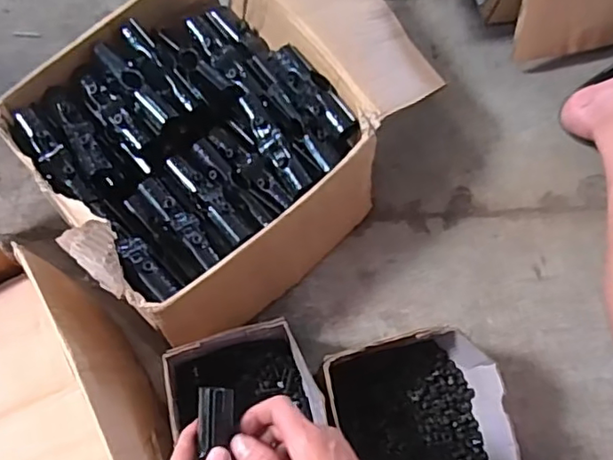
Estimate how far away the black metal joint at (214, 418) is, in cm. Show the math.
Opposite edges: (205, 386), (204, 459)
Physical span ≈ 5.6 cm
Apparent span = √((205 − 204)² + (459 − 386)²) = 73 px
Focal length ≈ 590 px
Distance = focal length × physical span ÷ apparent span = 590 × 5.6 ÷ 73 = 45.3 cm
